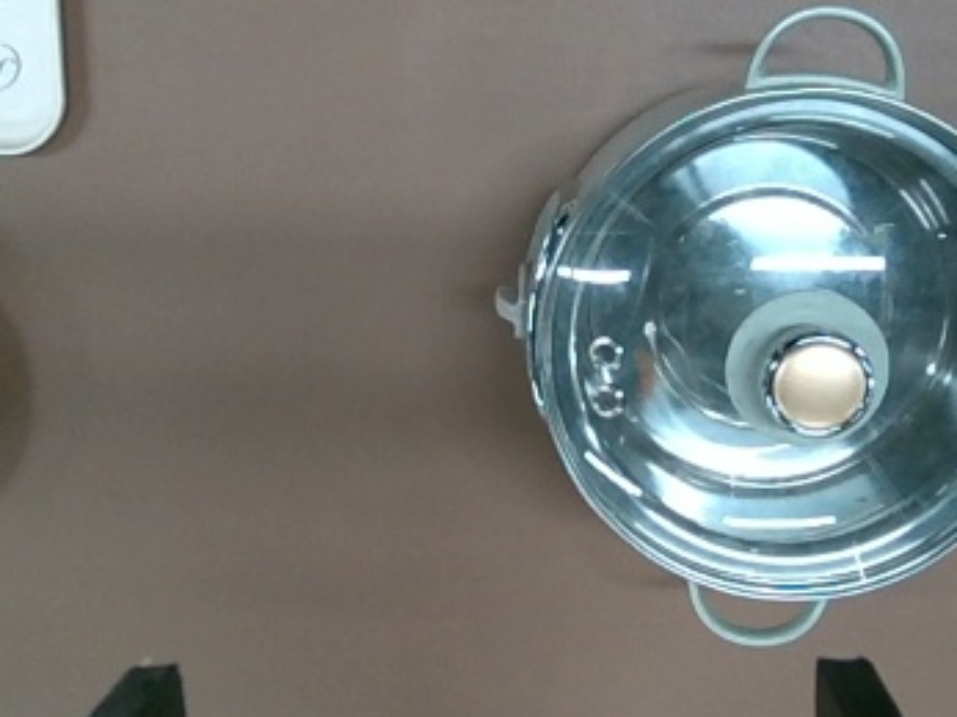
Where does the steel pot at pixel (781, 312) sit laterally compared with the fingertips?
A) left: 10 centimetres
B) right: 10 centimetres
B) right: 10 centimetres
How deep is the steel pot at pixel (781, 312) relative to the fingertips, in the gripper's pointing direction?
A) 30 centimetres
B) 14 centimetres
C) 62 centimetres
D) 7 centimetres
A) 30 centimetres
